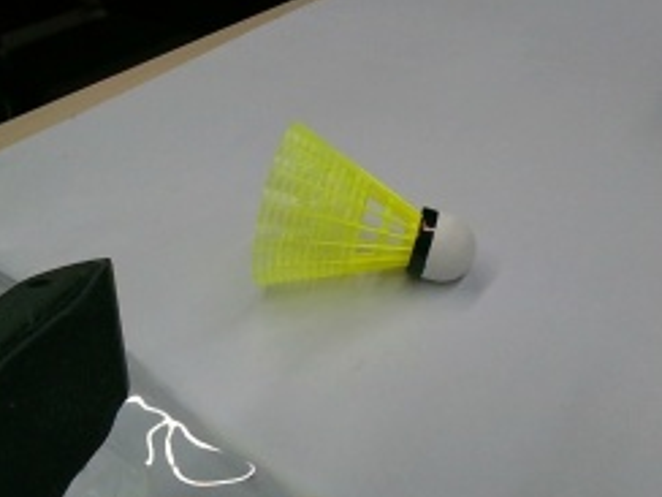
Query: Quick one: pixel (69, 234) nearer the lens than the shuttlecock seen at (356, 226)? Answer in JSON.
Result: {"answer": false}
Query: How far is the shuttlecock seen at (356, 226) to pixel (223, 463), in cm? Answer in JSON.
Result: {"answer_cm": 9}
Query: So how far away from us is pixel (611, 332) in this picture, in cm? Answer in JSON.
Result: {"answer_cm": 20}
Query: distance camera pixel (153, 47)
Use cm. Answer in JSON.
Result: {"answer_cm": 123}
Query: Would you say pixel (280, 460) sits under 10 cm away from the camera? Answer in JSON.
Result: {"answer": false}
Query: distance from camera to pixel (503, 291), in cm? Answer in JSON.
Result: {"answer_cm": 22}
